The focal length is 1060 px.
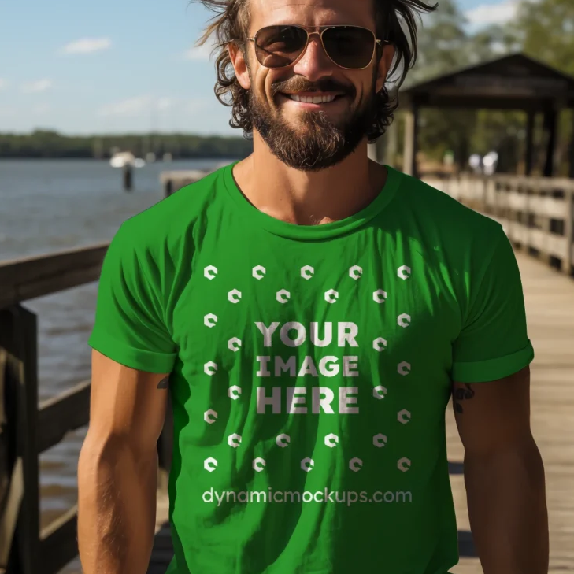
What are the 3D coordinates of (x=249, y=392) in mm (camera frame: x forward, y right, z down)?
(1693, -60, 168)

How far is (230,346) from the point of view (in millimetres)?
1685

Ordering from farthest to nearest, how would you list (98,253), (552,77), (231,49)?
1. (552,77)
2. (98,253)
3. (231,49)

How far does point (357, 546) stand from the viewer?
5.53 ft

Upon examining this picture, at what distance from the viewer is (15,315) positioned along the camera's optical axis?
3266 millimetres

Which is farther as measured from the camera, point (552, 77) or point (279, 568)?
point (552, 77)

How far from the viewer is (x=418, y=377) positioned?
169 cm

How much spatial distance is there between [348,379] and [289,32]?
1.91 ft

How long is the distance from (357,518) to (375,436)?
0.44 feet

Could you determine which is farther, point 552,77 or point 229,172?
point 552,77

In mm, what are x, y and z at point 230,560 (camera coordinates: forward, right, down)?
(1713, -91, 439)

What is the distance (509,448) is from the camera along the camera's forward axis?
5.88ft

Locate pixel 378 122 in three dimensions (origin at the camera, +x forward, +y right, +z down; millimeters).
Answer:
(2092, 180, -325)

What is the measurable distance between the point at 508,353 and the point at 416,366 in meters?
0.17

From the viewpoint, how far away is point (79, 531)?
178cm

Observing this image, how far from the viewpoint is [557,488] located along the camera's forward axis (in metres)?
5.01

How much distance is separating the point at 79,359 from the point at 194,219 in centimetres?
1191

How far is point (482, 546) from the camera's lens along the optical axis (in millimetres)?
1826

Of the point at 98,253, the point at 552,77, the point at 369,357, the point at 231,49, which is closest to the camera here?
the point at 369,357

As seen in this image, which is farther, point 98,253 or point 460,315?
point 98,253

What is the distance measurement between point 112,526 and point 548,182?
14998 millimetres

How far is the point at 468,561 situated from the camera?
4067mm

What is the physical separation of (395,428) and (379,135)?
1.99ft
